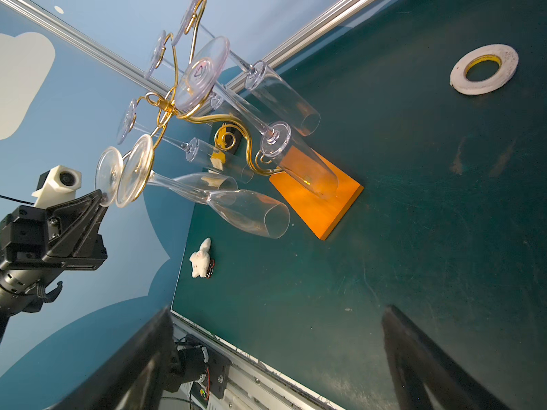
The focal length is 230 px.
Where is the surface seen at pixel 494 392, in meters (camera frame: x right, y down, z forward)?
(0.237, 0.188, 0.264)

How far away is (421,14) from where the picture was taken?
0.416m

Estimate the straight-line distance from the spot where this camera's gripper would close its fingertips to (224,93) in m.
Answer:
0.186

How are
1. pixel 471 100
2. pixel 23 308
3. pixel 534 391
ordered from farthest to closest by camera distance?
pixel 471 100, pixel 23 308, pixel 534 391

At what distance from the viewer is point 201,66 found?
0.647 ft

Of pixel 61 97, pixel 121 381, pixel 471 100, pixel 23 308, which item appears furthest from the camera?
pixel 61 97

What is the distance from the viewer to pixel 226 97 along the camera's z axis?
0.214 m

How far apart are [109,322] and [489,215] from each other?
950 mm

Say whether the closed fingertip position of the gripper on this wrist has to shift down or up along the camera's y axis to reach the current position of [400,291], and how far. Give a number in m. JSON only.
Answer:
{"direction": "down", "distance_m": 0.072}

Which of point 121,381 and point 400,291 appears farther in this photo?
point 400,291

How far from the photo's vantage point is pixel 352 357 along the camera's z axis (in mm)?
371

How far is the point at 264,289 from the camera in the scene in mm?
527

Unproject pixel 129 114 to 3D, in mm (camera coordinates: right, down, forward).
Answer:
(-220, -130, 340)

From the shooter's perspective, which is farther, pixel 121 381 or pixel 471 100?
pixel 471 100

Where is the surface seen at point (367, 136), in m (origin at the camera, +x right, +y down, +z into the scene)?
(0.181, -0.124, 0.436)

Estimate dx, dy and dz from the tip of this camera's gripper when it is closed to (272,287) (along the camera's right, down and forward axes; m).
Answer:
(0.001, 0.122, 0.413)

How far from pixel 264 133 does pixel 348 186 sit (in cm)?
21.8

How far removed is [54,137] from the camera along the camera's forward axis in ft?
2.129

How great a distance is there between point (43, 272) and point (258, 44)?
25.93 inches

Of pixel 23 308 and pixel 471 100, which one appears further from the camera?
pixel 471 100

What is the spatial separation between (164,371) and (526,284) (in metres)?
0.362

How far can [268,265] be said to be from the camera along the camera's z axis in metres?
0.536

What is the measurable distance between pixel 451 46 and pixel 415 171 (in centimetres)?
20.7

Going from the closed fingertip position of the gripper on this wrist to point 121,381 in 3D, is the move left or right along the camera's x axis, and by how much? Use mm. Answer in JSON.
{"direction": "left", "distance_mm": 41}

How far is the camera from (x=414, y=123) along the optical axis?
380mm

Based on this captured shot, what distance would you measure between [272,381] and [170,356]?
445mm

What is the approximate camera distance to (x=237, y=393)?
19.98 inches
